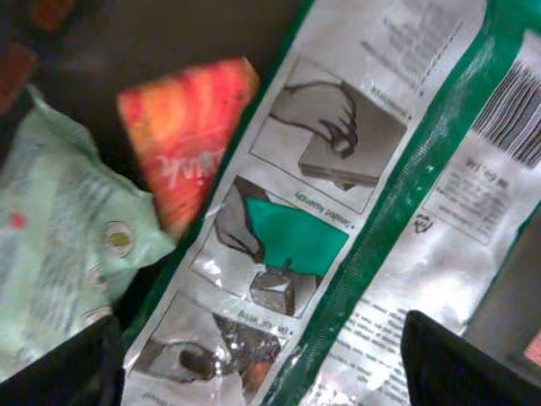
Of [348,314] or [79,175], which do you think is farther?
[348,314]

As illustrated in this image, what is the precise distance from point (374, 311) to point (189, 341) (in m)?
0.074

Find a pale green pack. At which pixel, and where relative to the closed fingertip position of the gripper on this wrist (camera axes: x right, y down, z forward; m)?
[40, 259], offset (-0.076, -0.014, 0.028)

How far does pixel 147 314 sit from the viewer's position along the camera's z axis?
5.19 inches

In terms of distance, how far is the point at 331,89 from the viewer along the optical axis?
13.4cm

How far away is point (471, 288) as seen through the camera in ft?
0.505

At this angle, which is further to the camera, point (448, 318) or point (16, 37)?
point (448, 318)

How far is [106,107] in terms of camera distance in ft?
0.484

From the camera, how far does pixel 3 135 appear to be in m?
0.139

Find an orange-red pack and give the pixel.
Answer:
(184, 123)

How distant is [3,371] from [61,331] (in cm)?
3.3

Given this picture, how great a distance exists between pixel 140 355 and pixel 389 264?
0.330 feet

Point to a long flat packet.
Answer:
(355, 169)

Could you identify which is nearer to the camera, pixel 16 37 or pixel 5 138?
pixel 16 37

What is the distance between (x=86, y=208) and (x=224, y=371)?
0.077 metres

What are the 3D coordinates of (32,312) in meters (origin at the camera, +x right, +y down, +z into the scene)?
(-0.085, 0.039, 0.128)

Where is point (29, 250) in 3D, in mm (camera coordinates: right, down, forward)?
(-83, 16, 123)

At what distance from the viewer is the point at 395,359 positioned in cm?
15.1

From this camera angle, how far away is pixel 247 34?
149 mm

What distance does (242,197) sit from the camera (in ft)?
0.444
